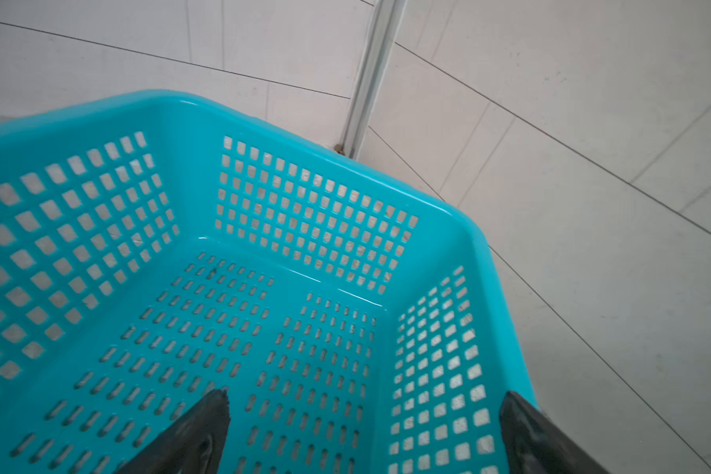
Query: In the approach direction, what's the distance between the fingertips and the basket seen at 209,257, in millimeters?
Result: 159 mm
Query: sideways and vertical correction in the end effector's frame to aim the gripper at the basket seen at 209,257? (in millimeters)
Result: 143 mm left; 29 mm down
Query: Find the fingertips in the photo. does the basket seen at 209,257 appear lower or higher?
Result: higher
